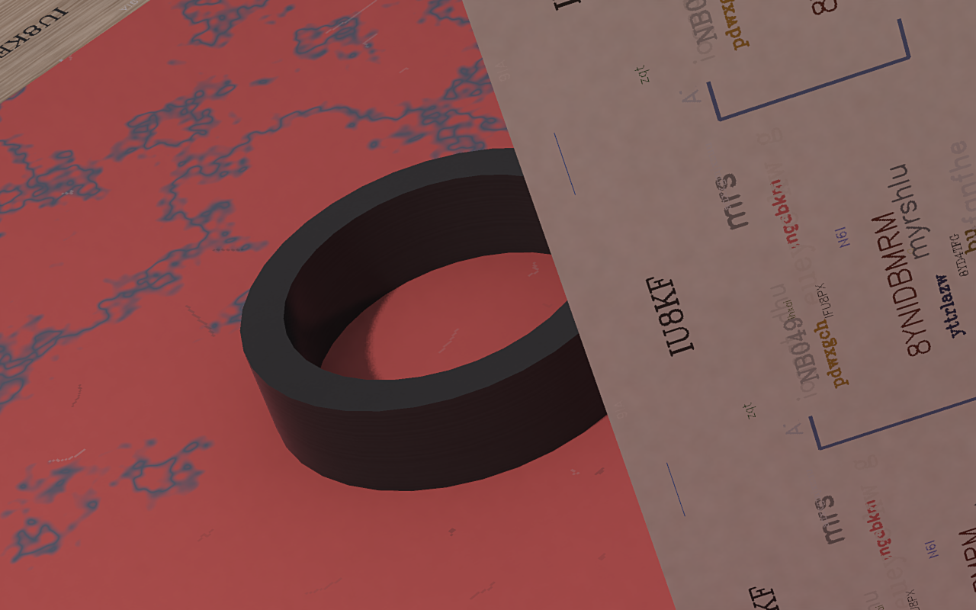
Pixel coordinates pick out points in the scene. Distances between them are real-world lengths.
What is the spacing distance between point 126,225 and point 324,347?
9.8cm

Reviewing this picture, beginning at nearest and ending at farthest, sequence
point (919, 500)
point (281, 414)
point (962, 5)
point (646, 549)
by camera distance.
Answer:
point (962, 5), point (919, 500), point (646, 549), point (281, 414)

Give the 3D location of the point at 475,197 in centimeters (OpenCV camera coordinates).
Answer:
(-0.3, -2.6, 80.6)

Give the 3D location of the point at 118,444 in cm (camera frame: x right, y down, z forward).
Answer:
(-8.9, 3.4, 79.9)

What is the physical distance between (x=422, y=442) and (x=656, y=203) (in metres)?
0.350

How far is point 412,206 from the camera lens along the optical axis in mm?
807

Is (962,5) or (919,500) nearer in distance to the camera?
(962,5)

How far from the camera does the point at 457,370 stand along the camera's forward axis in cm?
74.1

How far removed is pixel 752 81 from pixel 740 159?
0.42 inches

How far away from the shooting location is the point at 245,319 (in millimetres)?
782

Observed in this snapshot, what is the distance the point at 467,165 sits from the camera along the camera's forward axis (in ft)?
2.645

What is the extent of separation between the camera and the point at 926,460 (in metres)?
0.423

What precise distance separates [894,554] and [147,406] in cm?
40.1

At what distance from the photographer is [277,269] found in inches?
31.28

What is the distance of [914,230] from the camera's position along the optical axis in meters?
0.403

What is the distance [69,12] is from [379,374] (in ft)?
6.359

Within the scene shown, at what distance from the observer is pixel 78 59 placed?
0.954 meters

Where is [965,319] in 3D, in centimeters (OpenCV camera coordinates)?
(5.9, 0.2, 41.2)

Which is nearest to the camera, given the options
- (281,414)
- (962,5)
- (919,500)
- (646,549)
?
(962,5)

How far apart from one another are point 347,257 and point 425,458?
78 mm

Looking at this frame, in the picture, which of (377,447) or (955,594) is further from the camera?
(377,447)

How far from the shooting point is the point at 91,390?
821 mm
